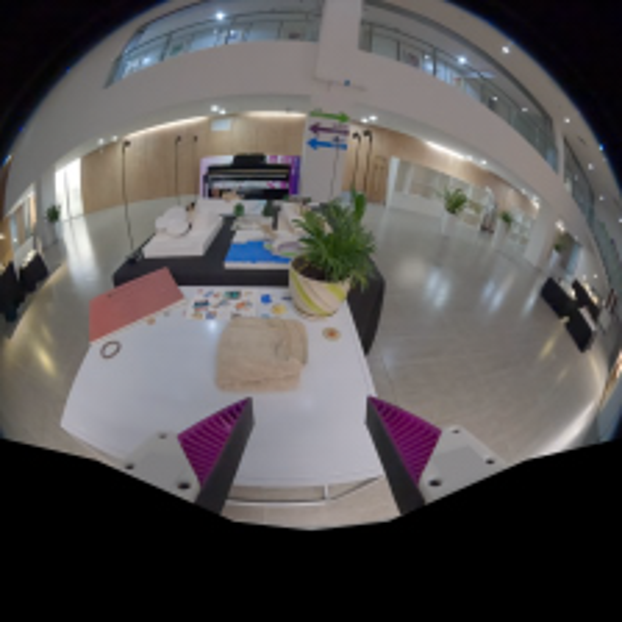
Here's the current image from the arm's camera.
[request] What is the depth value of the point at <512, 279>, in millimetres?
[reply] 3573 millimetres
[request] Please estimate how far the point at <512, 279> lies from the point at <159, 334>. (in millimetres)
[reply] 5419 millimetres
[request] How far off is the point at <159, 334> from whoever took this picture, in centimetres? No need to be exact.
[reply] 59 centimetres
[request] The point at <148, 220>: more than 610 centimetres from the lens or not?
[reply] no
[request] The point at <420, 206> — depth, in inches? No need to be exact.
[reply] 217 inches
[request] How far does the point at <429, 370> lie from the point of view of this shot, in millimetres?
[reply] 1699 millimetres
